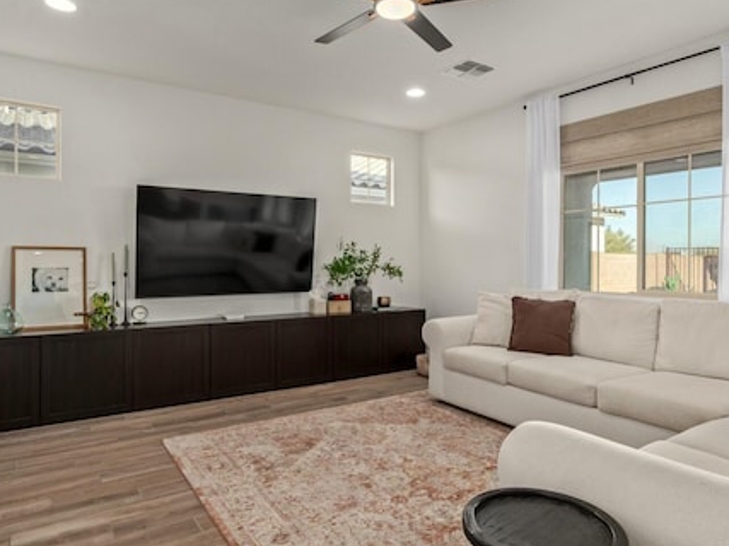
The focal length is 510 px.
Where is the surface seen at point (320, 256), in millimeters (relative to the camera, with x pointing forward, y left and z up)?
(5512, 477, 180)

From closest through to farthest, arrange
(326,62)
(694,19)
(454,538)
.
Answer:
(454,538) < (694,19) < (326,62)

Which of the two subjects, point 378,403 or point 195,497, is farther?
point 378,403

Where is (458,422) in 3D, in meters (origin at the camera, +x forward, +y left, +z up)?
(3.78, -0.69, -1.09)

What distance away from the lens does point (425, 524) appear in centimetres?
234

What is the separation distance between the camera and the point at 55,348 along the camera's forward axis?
3736 mm

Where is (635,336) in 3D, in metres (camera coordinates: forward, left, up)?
(3.54, -1.86, -0.44)

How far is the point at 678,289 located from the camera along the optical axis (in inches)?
157

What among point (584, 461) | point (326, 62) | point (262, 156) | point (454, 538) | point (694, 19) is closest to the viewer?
point (584, 461)

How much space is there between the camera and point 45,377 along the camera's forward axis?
12.1 ft

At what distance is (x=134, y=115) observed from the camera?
4.44 m

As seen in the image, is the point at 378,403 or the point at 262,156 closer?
the point at 378,403

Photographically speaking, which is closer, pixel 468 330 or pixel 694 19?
pixel 694 19

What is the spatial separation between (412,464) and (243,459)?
998 millimetres

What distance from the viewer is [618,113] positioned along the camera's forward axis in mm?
4213

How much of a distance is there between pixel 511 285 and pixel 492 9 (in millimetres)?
2723

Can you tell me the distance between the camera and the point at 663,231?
408 centimetres

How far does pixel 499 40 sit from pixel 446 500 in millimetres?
3028

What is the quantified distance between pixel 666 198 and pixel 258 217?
3.51 metres

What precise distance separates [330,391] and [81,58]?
3425mm

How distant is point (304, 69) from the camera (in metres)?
4.18

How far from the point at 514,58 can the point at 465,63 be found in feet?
1.24

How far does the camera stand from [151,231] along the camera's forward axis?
438cm
